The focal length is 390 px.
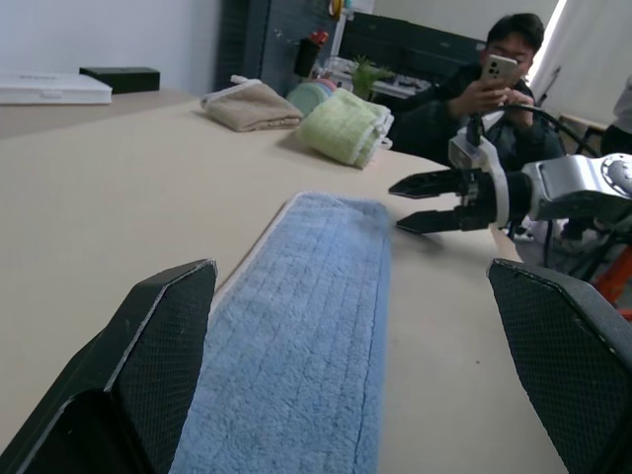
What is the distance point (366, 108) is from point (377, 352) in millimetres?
538

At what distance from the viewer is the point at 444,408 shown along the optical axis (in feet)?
0.74

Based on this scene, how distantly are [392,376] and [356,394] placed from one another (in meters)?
0.04

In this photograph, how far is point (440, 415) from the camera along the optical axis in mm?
222

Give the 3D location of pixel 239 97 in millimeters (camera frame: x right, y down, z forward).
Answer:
(-144, -268, 731)

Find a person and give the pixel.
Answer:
(488,88)

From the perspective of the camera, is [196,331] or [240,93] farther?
[240,93]

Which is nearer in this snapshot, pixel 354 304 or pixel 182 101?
pixel 354 304

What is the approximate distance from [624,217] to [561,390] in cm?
40.0

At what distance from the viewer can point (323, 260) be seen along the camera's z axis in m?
0.33

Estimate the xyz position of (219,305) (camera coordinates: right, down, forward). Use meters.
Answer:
(-0.063, 0.044, 0.256)

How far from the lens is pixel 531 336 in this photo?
0.267 ft

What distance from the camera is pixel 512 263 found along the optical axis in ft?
0.31

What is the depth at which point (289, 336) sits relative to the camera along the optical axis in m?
0.24

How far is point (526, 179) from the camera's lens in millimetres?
389

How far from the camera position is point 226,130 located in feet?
2.19

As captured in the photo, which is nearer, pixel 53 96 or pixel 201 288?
pixel 201 288

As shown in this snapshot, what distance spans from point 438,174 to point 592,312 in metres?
0.37
